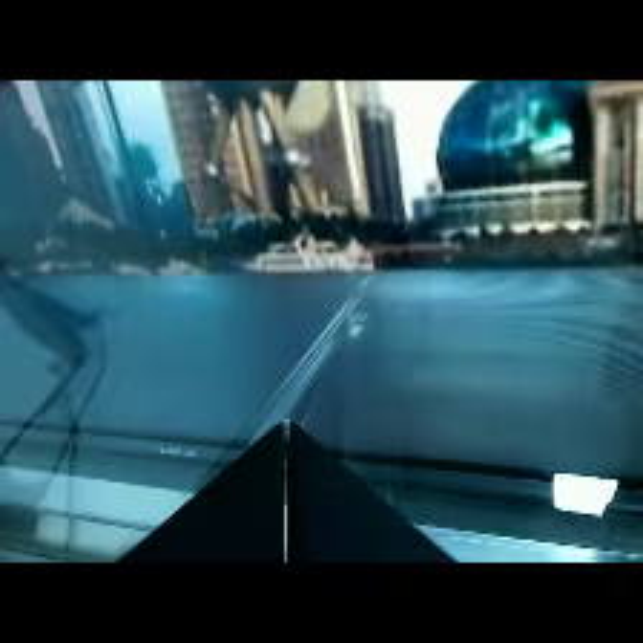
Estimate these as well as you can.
Comparing the spot at pixel [566, 529] and the spot at pixel [24, 343], the smaller distance from the camera belongs to the spot at pixel [566, 529].
Measured from the camera, the closer of the spot at pixel [248, 443] and the spot at pixel [322, 101] is the spot at pixel [322, 101].
The range from the camera to the spot at pixel [578, 176] is 28.3 cm.
